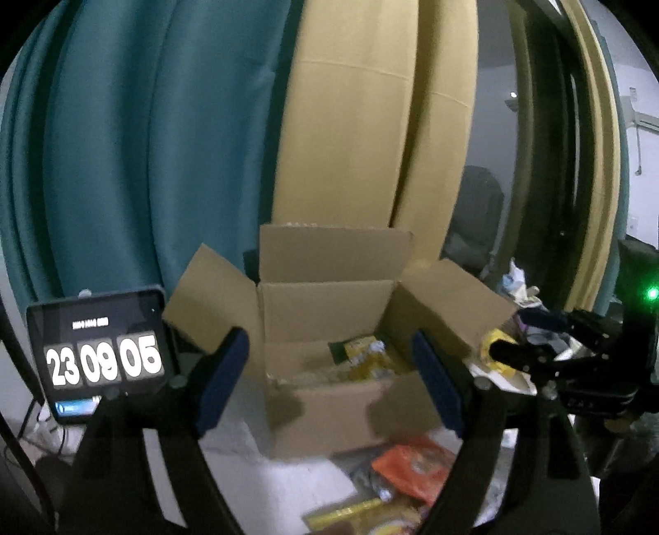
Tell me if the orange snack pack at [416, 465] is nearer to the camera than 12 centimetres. Nope
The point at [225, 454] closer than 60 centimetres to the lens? Yep
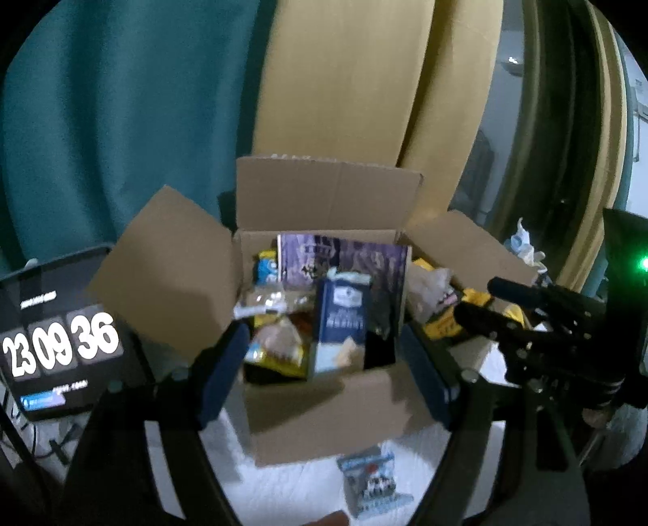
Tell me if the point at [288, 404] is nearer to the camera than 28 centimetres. Yep
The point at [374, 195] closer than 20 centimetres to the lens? Nope
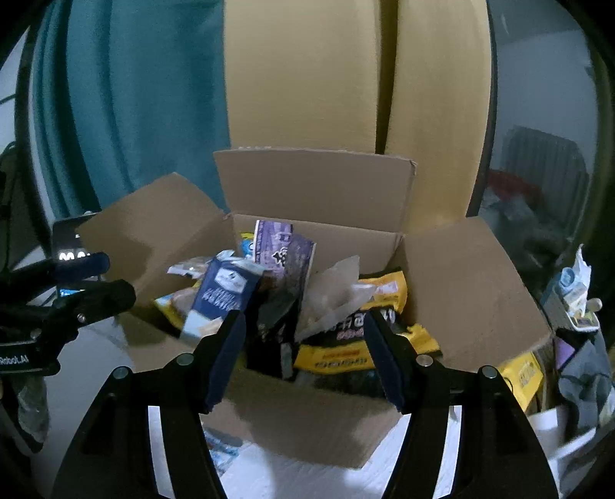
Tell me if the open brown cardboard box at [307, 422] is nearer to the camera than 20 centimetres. Yep
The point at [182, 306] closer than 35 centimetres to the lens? Yep
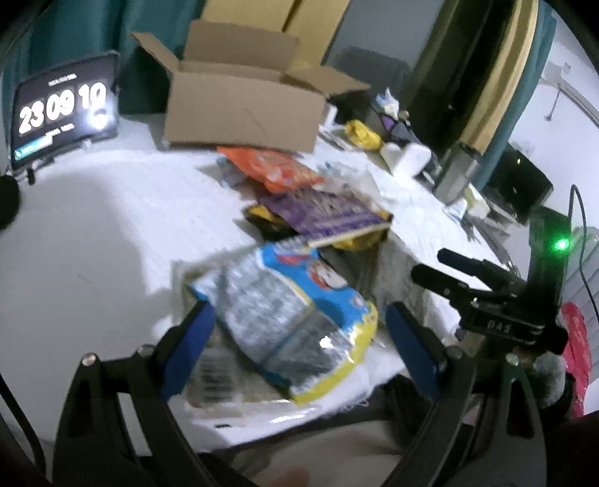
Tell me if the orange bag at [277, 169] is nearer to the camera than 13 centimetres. Nope
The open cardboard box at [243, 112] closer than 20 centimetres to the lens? Nope
